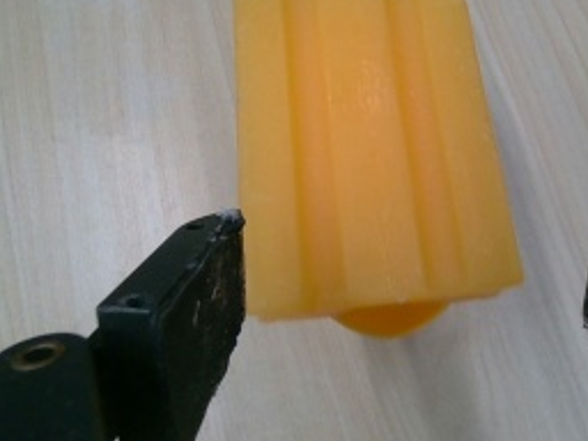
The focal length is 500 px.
> Okay, the surface at (517, 384) versus the surface at (511, 26): which one's closer to the camera? Reply in plain English.
For the surface at (517, 384) versus the surface at (511, 26), closer to the camera is the surface at (517, 384).
> Less than 40 cm between the lens and the surface at (79, 226)? Write 1 for yes and 0 for no.
1
> The surface at (175, 95) — depth? In cm, please. Reply in plain English.
Along the camera's viewing axis, the surface at (175, 95) is 24.4 cm out.
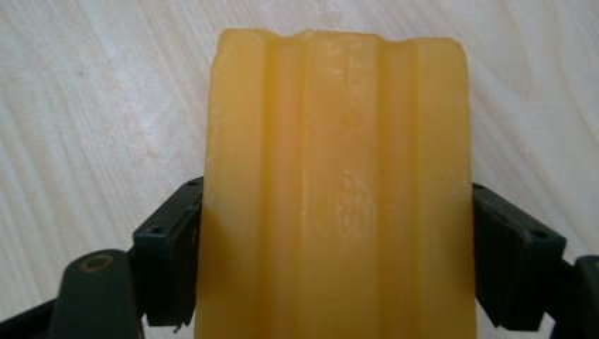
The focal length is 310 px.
> Okay, the surface at (82, 136) versus the surface at (362, 141): which one's closer to the camera? Reply in plain English.
For the surface at (82, 136) versus the surface at (362, 141), closer to the camera is the surface at (362, 141).
> Less than 3 cm between the lens and the surface at (304, 236)? Write 1 for yes and 0 for no.
0
> The surface at (110, 132) — depth? In cm, please. Reply in plain English.
Along the camera's viewing axis, the surface at (110, 132) is 11.1 cm out.
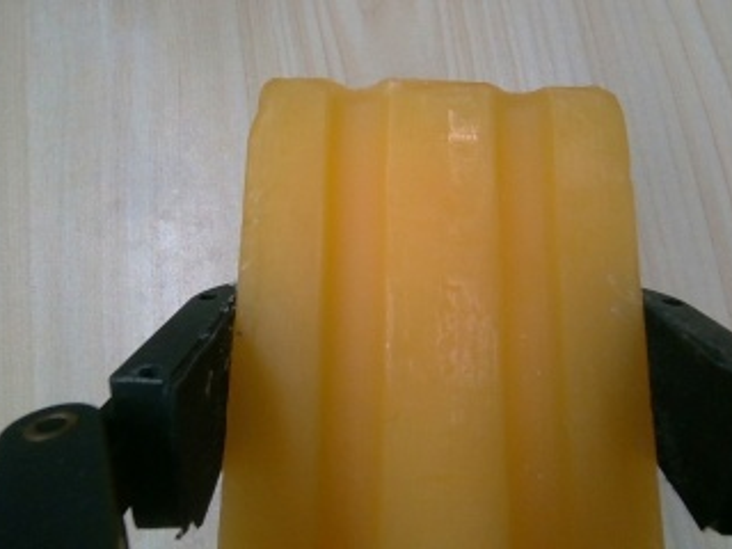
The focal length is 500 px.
> Okay, the surface at (106, 371) versus the surface at (401, 495): which one's closer to the camera? Reply in plain English.
For the surface at (106, 371) versus the surface at (401, 495), closer to the camera is the surface at (401, 495).
> Less than 5 cm between the lens and the surface at (289, 337)? Write 1 for yes and 0 for no.
0
> The surface at (657, 88) — depth? In cm, please. Reply in plain English.
Along the camera's viewing axis, the surface at (657, 88) is 18.4 cm out.
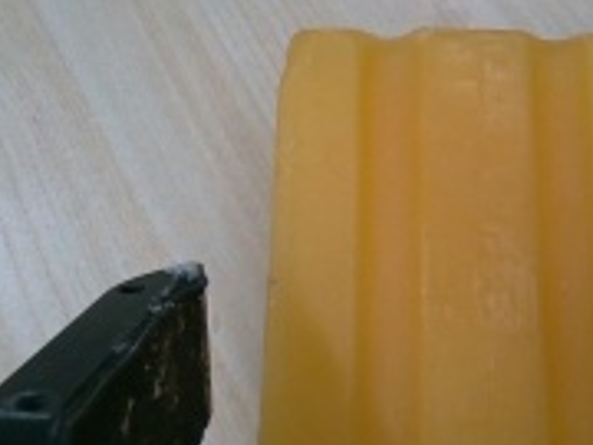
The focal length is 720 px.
> Okay, the surface at (525, 252) versus the surface at (107, 248): which one's closer to the camera? Reply in plain English.
For the surface at (525, 252) versus the surface at (107, 248), closer to the camera is the surface at (525, 252).
> Less than 18 cm between the lens and the surface at (482, 314)? Write 1 for yes and 0 for no.
1
> The surface at (410, 324) — depth? In cm, please. Reply in plain English.
Along the camera's viewing axis, the surface at (410, 324) is 11.4 cm out.
